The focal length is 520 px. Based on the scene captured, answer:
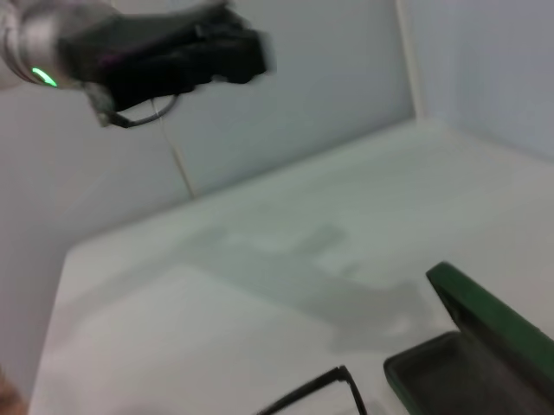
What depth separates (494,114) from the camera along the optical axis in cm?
70.4

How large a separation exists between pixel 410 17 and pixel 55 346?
0.659 m

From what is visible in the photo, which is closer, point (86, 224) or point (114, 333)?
point (114, 333)

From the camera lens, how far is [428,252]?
533mm

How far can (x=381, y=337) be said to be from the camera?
435 mm

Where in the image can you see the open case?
(480, 332)

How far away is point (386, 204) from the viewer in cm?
66.2

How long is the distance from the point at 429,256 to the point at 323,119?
38.5 centimetres

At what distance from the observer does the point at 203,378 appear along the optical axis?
44.7cm

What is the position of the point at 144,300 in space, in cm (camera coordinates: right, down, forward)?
(-15.7, 10.5, 60.1)

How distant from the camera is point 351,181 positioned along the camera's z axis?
76.1cm

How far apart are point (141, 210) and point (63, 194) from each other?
112mm

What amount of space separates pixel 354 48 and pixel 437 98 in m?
0.151

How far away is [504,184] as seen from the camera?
2.093ft

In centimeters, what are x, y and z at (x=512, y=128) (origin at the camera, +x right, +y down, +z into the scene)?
(29.6, -10.4, 68.4)

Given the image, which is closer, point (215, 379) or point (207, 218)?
point (215, 379)

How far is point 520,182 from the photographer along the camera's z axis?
24.87 inches

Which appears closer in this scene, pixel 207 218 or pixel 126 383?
pixel 126 383
